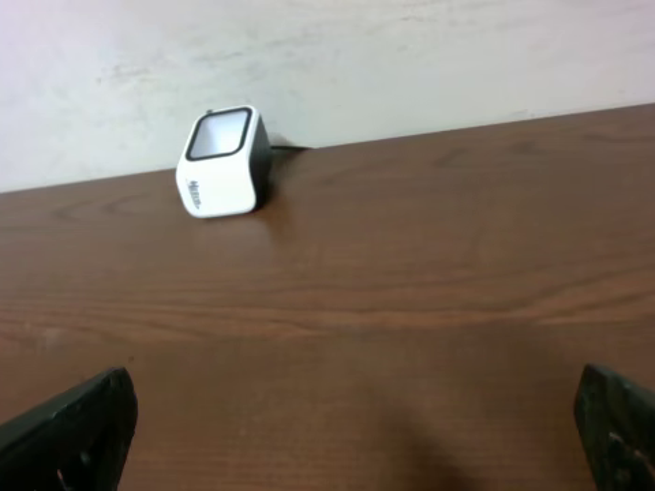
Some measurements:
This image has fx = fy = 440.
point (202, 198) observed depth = 51.5 cm.
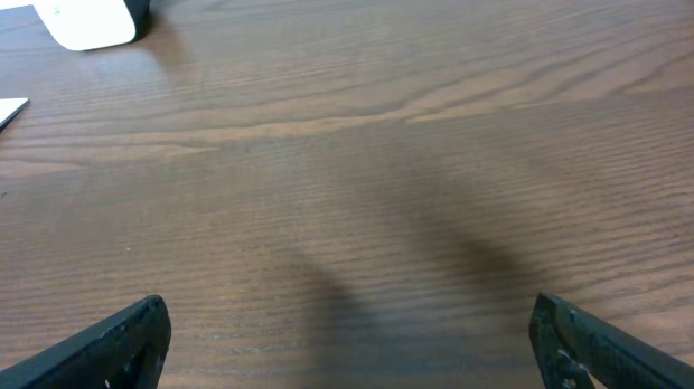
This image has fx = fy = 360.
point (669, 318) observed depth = 16.3 cm.
